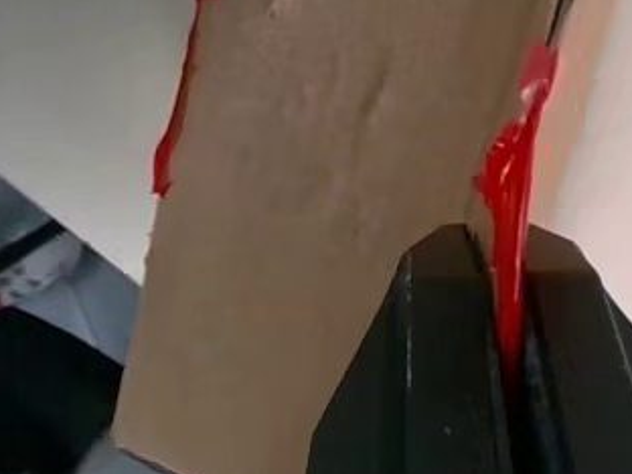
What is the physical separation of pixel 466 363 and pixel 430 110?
53mm

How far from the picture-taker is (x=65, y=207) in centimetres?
27.8

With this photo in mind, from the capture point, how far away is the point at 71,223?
280 millimetres

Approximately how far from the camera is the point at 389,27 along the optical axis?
0.362ft

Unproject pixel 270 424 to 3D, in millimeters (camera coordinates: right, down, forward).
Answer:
(-6, 27, 122)

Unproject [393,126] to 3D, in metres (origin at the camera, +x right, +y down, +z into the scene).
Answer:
(0.011, -0.016, 0.112)

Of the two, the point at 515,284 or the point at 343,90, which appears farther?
the point at 343,90

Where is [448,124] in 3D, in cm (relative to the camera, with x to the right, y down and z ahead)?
(1.8, -1.6, 10.9)

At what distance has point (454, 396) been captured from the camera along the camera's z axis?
0.206 feet

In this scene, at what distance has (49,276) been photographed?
0.932m

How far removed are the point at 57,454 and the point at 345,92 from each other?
1.183 ft

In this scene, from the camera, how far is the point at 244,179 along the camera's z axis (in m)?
0.123

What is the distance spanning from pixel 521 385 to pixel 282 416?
59 millimetres

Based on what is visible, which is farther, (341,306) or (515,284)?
(341,306)

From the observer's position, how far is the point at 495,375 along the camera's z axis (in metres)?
0.065

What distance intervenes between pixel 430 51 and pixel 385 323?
51 millimetres

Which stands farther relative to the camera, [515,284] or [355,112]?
[355,112]

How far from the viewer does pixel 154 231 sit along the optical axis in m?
0.130

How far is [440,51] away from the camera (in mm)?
108

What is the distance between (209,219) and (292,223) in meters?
0.014
